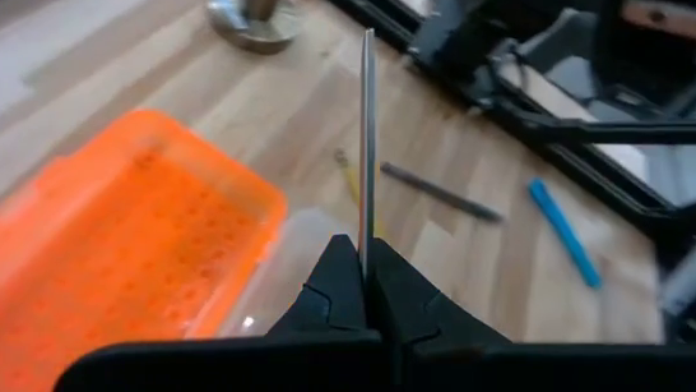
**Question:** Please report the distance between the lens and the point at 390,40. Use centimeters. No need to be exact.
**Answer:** Approx. 52 cm

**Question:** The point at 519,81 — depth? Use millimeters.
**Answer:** Approx. 602 mm

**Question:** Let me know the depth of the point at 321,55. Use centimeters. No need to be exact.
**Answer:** Approx. 46 cm

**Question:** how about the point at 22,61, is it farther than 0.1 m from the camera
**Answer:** Yes

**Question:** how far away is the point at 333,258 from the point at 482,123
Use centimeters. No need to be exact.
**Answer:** Approx. 48 cm

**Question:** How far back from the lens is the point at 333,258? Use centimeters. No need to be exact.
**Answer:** Approx. 9 cm

